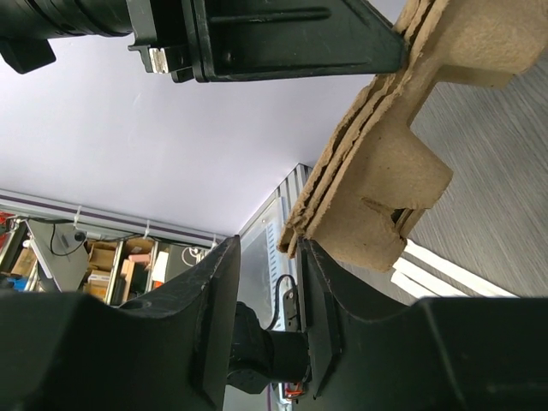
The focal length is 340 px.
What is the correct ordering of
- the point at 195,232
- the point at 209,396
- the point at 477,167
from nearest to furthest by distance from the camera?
the point at 209,396 → the point at 477,167 → the point at 195,232

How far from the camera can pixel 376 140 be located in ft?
0.472

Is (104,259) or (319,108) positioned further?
(104,259)

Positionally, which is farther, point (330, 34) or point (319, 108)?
point (319, 108)

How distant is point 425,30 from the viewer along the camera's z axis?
12.6cm

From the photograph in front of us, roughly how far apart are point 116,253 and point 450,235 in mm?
3834

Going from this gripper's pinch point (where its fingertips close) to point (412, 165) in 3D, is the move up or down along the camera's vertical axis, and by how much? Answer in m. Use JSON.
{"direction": "up", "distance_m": 0.035}

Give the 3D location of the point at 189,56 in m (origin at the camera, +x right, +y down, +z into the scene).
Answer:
(-0.036, -0.062, 0.139)

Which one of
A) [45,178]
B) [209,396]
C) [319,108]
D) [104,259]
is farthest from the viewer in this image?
[104,259]

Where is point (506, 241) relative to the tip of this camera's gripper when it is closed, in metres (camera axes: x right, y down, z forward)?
(0.185, 0.011, 0.113)

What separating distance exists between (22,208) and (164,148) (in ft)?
1.027

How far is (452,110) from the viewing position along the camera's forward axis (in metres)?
0.336

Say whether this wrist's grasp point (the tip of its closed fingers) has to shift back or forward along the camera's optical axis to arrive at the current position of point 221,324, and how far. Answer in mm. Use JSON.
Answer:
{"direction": "back", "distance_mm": 55}

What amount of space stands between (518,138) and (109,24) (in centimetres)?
30.3

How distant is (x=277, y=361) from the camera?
0.401m

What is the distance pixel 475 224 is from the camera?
0.945 feet

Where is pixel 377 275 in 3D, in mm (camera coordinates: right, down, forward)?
(114, 79, 375)

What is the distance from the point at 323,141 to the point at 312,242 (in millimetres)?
446

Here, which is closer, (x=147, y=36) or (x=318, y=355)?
(x=318, y=355)

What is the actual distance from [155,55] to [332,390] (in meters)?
0.123

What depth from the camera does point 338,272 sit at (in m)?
0.099

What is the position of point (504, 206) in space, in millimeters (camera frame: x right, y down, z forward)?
(186, 1, 270)

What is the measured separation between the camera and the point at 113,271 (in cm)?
346.7

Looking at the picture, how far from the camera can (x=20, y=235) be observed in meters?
3.341

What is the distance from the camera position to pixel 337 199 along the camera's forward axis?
150 mm

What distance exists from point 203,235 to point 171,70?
25.76 inches

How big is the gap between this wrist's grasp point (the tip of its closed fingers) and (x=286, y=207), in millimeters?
452
